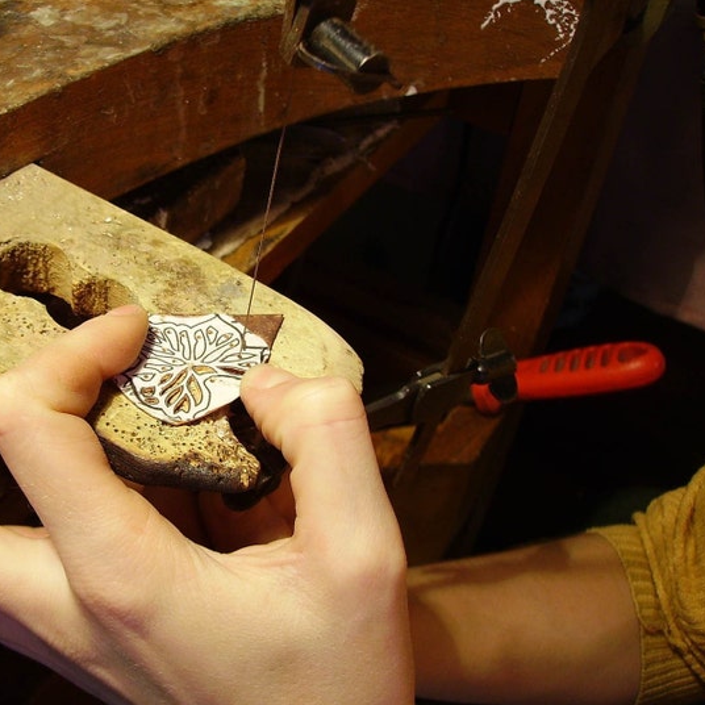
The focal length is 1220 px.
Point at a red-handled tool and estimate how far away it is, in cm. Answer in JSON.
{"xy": [517, 379], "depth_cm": 39.2}
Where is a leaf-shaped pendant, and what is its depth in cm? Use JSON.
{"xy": [191, 366], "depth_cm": 29.4}
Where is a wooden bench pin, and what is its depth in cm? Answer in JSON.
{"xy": [72, 280], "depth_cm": 32.3}
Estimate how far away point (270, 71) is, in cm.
38.5
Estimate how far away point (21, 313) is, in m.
0.304
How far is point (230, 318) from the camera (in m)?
0.304
